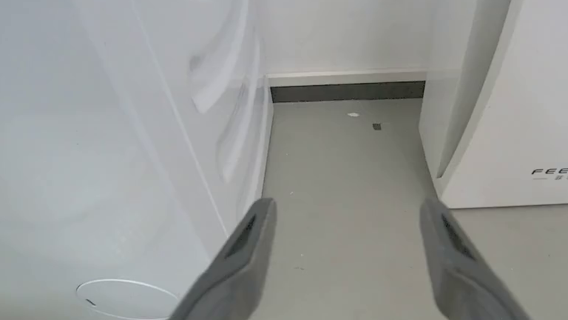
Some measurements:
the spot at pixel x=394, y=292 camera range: 47.9 cm
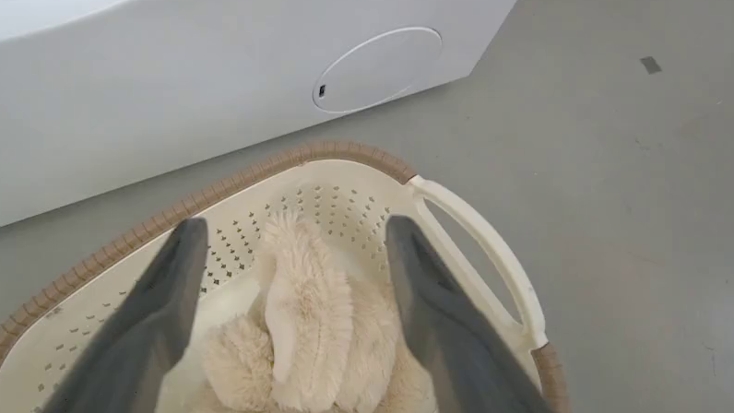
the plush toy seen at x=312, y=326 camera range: 25.5 cm
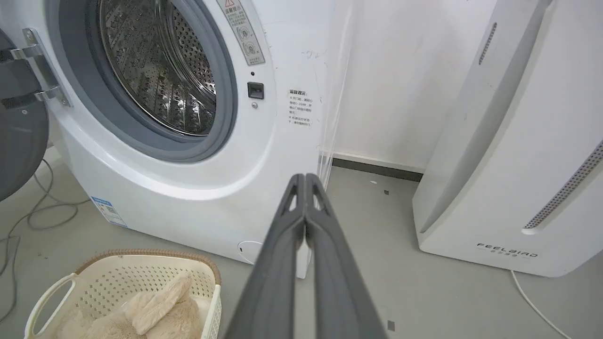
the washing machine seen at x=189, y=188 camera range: 49.3 cm
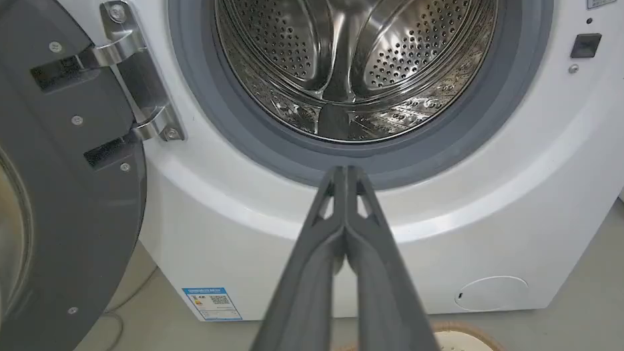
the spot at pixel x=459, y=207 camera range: 40.0 cm
